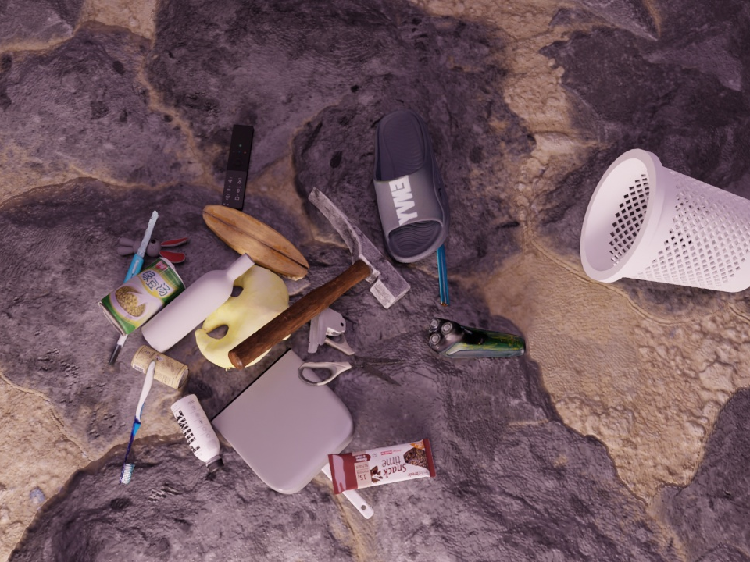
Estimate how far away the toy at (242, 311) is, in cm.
108.6
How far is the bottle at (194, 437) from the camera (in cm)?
105.2
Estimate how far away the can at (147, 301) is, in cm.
109.1
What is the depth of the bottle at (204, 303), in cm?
107.6
